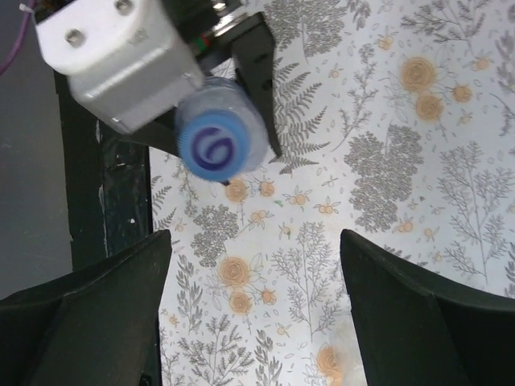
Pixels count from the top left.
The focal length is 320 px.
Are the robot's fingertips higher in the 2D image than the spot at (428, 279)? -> yes
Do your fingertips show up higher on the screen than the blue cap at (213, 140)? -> no
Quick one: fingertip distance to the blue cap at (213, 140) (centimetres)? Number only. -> 4.8
